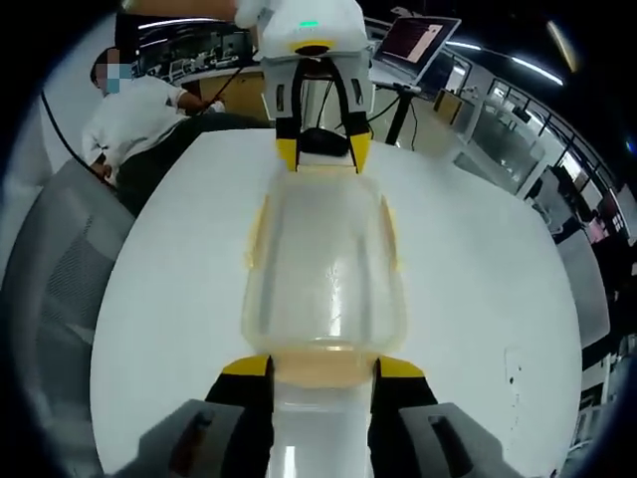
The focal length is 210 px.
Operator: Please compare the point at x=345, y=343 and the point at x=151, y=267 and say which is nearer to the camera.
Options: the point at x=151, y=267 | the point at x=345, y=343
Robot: the point at x=345, y=343
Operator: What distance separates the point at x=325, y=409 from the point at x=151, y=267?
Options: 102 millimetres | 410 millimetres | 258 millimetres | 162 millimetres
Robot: 258 millimetres
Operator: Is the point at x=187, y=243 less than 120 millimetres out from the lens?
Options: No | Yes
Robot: No
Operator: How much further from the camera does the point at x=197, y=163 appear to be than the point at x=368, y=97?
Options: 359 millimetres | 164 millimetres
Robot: 164 millimetres
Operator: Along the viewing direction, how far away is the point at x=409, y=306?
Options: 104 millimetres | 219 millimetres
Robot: 219 millimetres
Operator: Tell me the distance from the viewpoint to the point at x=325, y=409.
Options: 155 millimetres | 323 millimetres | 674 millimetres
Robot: 155 millimetres
